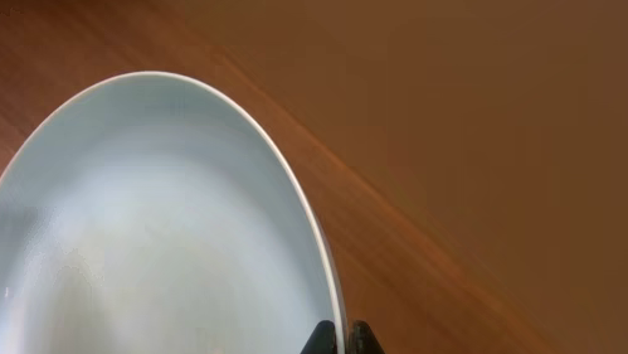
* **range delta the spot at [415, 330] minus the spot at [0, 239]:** 0.21 m.
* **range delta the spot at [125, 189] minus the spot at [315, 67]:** -0.32 m.
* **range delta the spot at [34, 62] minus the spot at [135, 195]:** 0.31 m.
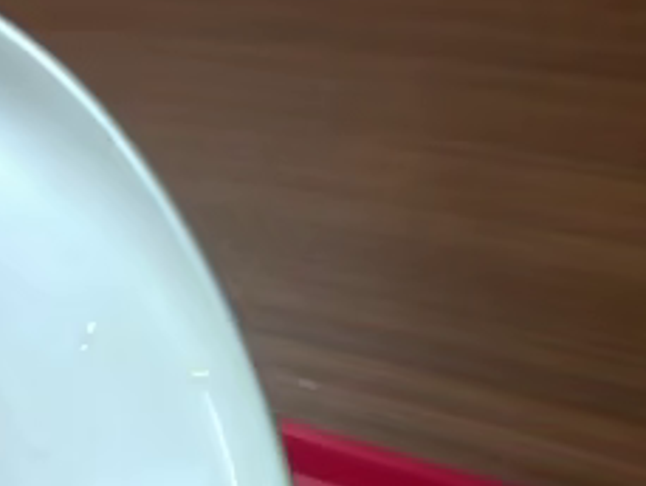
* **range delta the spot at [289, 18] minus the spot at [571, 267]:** 0.09 m.
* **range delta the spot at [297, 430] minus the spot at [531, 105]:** -0.05 m.
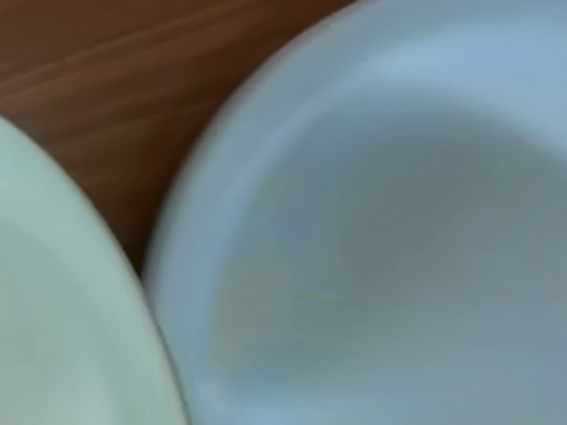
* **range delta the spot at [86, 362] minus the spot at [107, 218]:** -0.11 m.
